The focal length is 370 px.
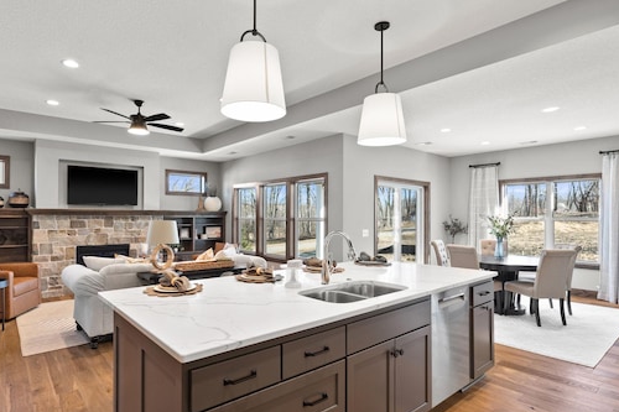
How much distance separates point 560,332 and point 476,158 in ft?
13.5

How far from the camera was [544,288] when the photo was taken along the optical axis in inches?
180

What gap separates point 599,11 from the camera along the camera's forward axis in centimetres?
274

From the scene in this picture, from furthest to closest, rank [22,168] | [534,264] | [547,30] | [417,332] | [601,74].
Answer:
[22,168] → [534,264] → [601,74] → [547,30] → [417,332]

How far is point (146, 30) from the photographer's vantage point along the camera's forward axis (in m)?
2.96

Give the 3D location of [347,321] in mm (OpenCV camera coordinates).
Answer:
(178, 565, 1808)

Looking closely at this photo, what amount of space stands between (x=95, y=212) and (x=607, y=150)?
27.7 ft

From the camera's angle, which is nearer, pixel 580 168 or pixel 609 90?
pixel 609 90

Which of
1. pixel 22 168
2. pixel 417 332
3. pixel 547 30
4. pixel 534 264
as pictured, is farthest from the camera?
pixel 22 168

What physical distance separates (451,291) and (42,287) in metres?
6.14

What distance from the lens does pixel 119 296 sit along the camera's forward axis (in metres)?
1.97

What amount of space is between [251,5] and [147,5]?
761mm

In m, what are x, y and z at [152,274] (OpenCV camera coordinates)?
(-1.58, 0.69, 3.54)

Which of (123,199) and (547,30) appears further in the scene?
(123,199)

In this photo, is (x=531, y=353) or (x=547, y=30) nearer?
(x=547, y=30)

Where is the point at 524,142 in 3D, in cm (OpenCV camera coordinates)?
(361, -106, 663)

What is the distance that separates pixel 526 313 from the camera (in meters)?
5.13

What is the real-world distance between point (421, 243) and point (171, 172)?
5.37m

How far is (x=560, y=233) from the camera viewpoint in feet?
22.4

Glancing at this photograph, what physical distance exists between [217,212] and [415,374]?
252 inches

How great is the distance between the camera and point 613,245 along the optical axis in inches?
235

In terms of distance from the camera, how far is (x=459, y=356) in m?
2.71

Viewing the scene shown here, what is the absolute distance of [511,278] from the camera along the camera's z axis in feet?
16.8
